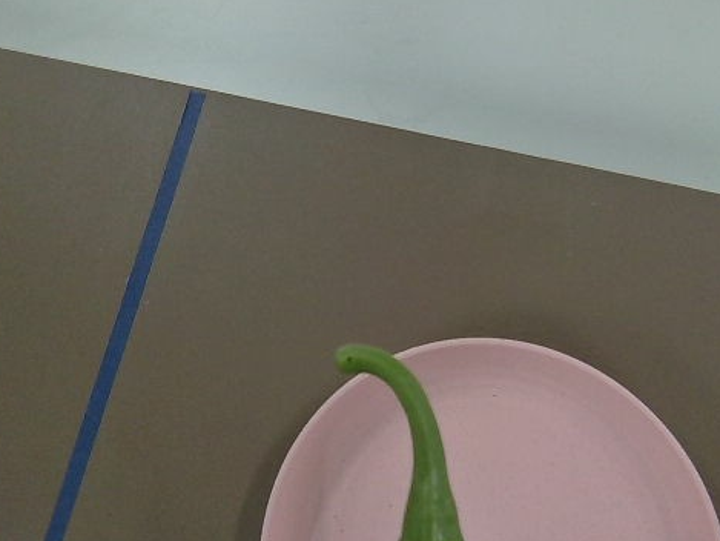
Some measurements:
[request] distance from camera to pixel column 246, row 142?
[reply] 396 mm or so.
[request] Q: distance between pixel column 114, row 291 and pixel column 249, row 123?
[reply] Straight line: 117 mm.
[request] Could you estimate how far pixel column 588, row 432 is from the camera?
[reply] The depth is 317 mm.
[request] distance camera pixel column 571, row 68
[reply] It's 467 mm away.
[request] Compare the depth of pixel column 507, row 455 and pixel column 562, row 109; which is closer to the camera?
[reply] The closer one is pixel column 507, row 455.
